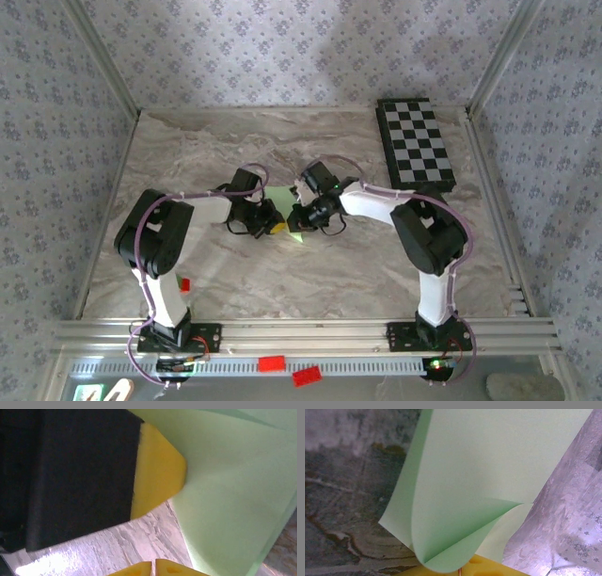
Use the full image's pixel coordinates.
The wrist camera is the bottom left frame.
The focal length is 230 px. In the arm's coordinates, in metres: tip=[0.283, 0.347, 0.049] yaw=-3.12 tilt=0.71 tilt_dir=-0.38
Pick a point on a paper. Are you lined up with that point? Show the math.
Paper: pixel (238, 485)
Spot straight below the gripper: (192, 543)
Gap right in the picture ≈ 0.023 m
Gap up in the picture ≈ 0.033 m
Picture right, in the arm's axes = (cos(yaw), sin(yaw)) = (cos(-3.12), sin(-3.12)) = (-1.000, -0.022)
Picture up, in the arm's axes = (-sin(yaw), cos(yaw)) = (0.022, -1.000)
Move = gap right × picture right + gap up × picture up = 0.023 × (-1.000, -0.022) + 0.033 × (0.022, -1.000) = (-0.022, -0.034) m
Goal = tip + move = (0.283, 0.347) + (-0.022, -0.034) = (0.261, 0.313) m
Length of the move = √((-0.022)² + (-0.034)²) = 0.040 m
Lined up (within 0.02 m)? 0.040 ≥ 0.02, so no
